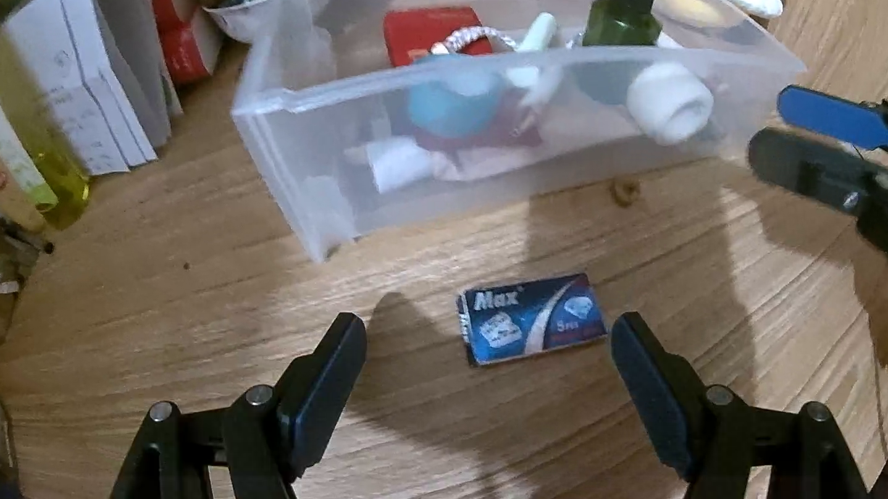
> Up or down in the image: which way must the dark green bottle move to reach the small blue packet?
down
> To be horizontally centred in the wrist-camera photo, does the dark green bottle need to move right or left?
left
